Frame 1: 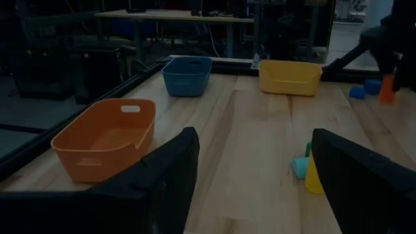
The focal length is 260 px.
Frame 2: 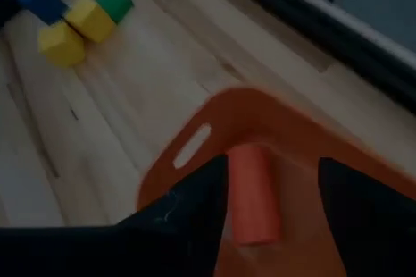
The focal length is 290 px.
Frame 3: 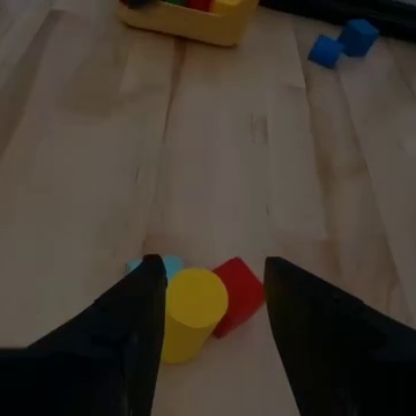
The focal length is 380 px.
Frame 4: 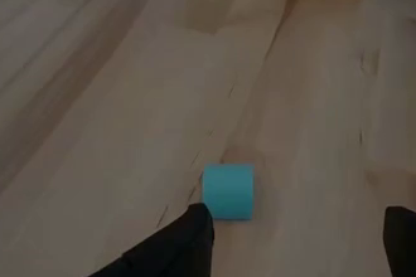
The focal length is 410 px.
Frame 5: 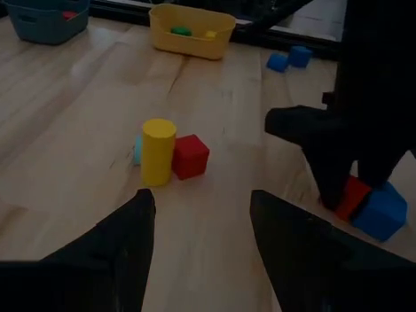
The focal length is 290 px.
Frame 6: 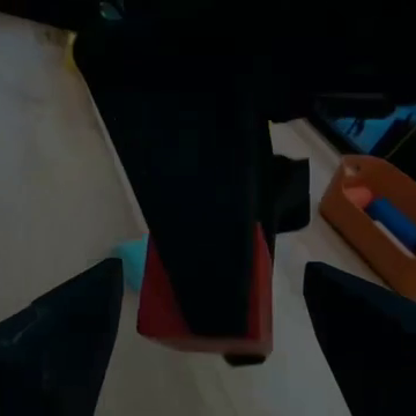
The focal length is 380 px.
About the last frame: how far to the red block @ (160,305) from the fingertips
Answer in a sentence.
The separation between the fingertips and the red block @ (160,305) measures 2.9cm.

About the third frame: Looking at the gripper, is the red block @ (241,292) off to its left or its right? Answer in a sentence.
Measured against the claw, the red block @ (241,292) lies right.

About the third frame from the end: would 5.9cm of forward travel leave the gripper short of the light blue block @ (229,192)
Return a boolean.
True

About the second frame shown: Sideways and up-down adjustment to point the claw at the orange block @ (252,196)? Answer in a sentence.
To face the orange block @ (252,196) head-on, the hand should translate 0.8cm left and 5.7cm down.

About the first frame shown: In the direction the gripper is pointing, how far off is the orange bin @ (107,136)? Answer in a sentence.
The approach depth from the fingertips to the orange bin @ (107,136) is about 28.2cm.

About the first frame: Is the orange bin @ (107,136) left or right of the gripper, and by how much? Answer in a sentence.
The TCP must translate sideways to align with the orange bin @ (107,136), by 22.7cm left.

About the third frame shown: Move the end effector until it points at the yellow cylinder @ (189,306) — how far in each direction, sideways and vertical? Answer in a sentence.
You point straight at the yellow cylinder @ (189,306) after moving 0.9cm left and 3.8cm down.

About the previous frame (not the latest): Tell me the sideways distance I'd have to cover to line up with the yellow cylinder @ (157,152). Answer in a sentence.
With respect to the gripper tips, the lateral displacement of the yellow cylinder @ (157,152) is 3.0cm left.

